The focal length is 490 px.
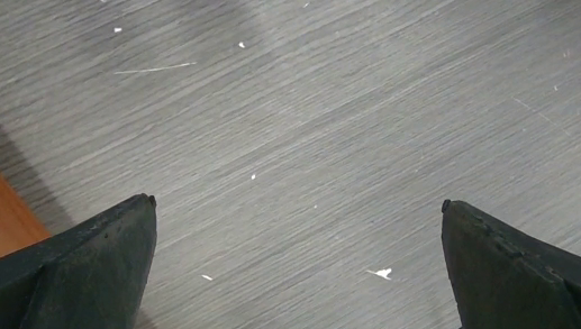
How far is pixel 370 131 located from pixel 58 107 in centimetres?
16.1

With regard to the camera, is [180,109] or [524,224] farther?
[524,224]

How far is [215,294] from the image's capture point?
0.298m

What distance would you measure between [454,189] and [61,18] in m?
0.249

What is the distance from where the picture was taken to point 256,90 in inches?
9.66

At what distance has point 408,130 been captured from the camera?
286mm

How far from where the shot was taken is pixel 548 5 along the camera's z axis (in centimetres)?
27.6

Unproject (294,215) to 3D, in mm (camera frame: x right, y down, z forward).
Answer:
(3, 30, 289)

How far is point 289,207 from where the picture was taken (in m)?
0.285

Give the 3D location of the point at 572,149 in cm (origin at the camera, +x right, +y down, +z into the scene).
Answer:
(20.2, -1.0, 33.9)

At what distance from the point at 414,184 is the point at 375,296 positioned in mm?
90

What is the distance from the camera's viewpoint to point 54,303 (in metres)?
0.091

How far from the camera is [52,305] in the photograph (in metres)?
0.090

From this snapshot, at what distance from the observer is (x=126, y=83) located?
22.4 centimetres

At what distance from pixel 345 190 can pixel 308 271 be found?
0.061 metres

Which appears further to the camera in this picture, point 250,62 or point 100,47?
point 250,62

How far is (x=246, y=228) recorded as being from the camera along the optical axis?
11.13 inches

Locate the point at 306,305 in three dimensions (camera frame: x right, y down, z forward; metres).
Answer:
(0.011, 0.094, 0.326)

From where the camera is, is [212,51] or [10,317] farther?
[212,51]

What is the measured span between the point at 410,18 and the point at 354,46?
3.5cm

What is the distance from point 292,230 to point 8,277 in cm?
21.7

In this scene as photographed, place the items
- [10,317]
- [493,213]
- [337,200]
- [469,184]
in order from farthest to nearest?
[493,213] → [469,184] → [337,200] → [10,317]

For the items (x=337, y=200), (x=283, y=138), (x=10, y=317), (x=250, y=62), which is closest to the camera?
(x=10, y=317)
